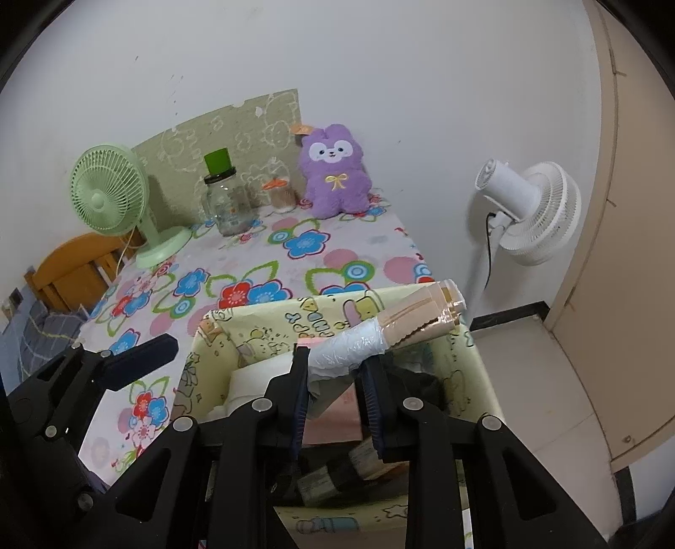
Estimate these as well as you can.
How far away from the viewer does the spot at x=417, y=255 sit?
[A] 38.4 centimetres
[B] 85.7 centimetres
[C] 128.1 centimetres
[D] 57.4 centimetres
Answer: A
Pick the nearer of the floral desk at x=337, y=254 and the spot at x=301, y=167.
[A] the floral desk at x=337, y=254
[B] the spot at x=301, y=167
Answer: A
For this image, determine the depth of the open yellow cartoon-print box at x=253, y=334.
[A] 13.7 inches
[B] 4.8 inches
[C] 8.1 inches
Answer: C
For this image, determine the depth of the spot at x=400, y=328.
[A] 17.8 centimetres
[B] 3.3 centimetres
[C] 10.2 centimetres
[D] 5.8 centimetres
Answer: C
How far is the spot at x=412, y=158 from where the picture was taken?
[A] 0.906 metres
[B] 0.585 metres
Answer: B
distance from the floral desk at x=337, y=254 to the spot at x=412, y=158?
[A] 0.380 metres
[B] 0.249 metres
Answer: A
